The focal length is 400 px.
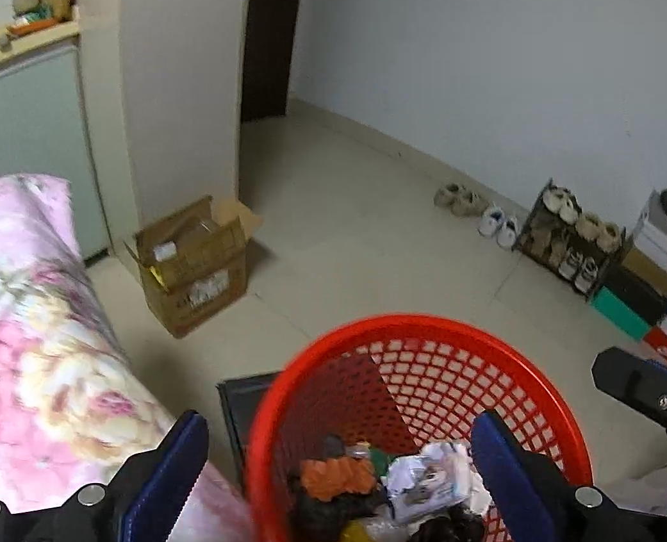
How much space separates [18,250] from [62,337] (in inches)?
4.41

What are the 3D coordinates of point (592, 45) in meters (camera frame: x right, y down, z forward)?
(1.001, -0.928, 1.119)

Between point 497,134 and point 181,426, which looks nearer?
point 181,426

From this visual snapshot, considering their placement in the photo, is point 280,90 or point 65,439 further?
point 280,90

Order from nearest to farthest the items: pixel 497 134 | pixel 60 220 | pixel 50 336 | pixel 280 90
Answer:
pixel 50 336 < pixel 60 220 < pixel 497 134 < pixel 280 90

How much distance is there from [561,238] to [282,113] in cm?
169.7

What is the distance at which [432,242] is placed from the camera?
1483 mm

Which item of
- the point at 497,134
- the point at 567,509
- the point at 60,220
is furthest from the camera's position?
the point at 497,134

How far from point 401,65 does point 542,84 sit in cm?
68.4

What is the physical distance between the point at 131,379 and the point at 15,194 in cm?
25.9

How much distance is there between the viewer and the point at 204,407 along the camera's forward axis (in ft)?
2.82

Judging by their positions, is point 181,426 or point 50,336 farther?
point 50,336

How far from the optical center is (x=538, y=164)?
60.67 inches

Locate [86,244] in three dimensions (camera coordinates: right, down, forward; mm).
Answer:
(-773, -103, 1070)

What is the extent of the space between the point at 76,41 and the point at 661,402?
1141mm

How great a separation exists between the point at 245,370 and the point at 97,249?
2.156ft

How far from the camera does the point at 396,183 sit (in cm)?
178.1

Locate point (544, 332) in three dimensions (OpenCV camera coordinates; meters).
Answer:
(0.727, 0.198, 1.213)

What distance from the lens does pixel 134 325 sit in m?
0.99

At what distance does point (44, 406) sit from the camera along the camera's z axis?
148mm

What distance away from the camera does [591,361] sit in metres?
1.15

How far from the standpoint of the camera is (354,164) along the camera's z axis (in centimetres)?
185.8

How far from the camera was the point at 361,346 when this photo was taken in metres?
0.25
